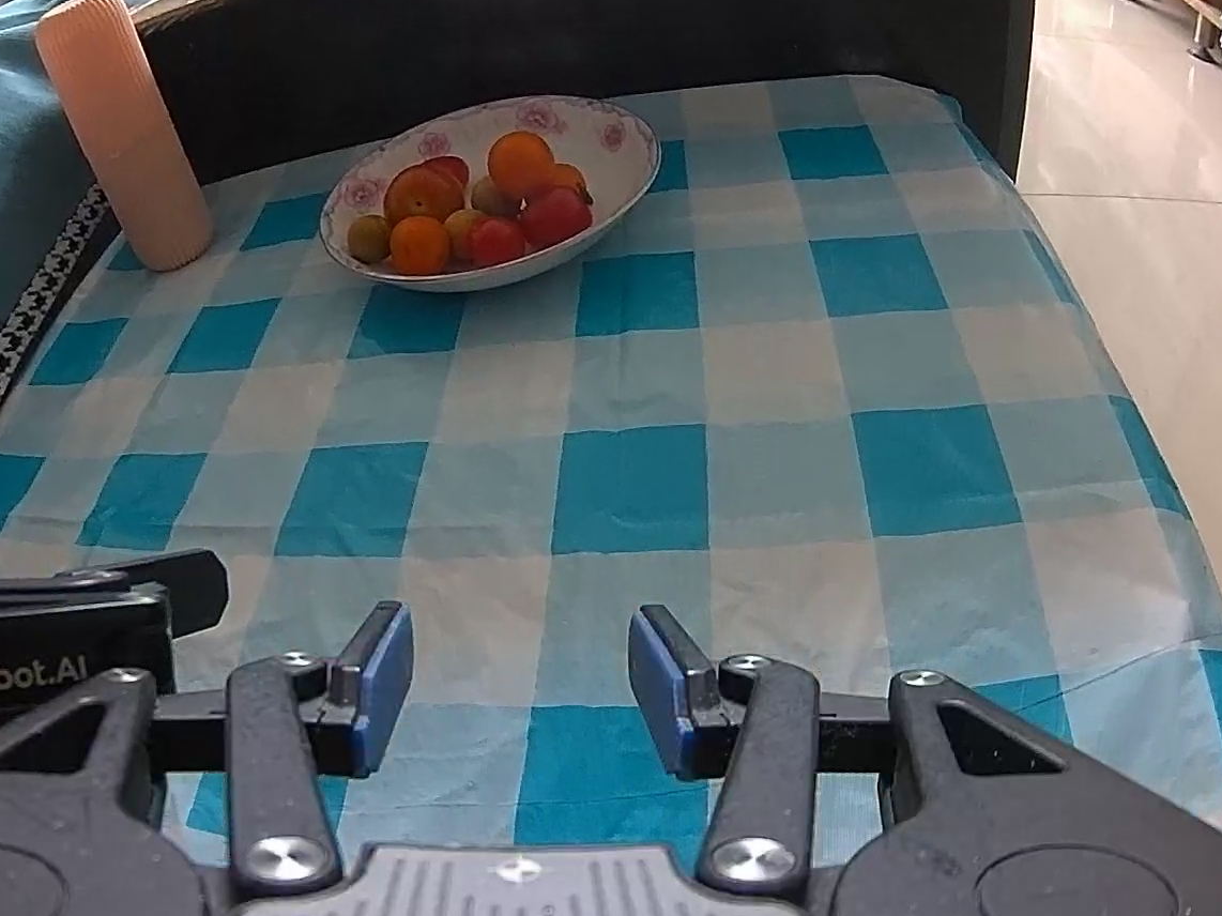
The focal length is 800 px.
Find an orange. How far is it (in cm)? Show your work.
Location: (522, 161)
Opposite edges: (492, 178), (549, 146)
Size in the image = sqrt((549 - 492)^2 + (178 - 146)^2) = 65 px
Real size: about 3.2 cm
Distance = focal length * real size / size in the image = 800 * 3.2 / 65 = 39.4 cm
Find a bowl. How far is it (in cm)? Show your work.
Location: (606, 141)
Opposite edges: (320, 238), (660, 153)
Size in the image = sqrt((660 - 320)^2 + (238 - 153)^2) = 350 px
Real size: about 18.3 cm
Distance = focal length * real size / size in the image = 800 * 18.3 / 350 = 41.8 cm
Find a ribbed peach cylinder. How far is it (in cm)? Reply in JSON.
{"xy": [88, 45], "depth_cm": 36.8}
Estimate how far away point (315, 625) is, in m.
0.281
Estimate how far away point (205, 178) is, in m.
0.563
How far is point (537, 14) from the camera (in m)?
0.446
